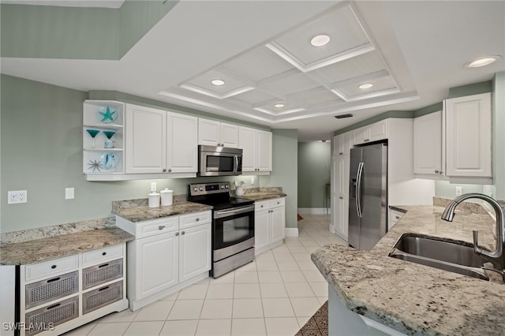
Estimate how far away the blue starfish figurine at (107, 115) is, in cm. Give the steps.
Edge pixels: (98, 113), (116, 113)
True span ≈ 20.4 cm
Apparent span = 116 - 98 = 18 px
Focal length ≈ 220 px
Depth = focal length * true span / apparent span = 220 * 20.4 / 18 = 249.3 cm
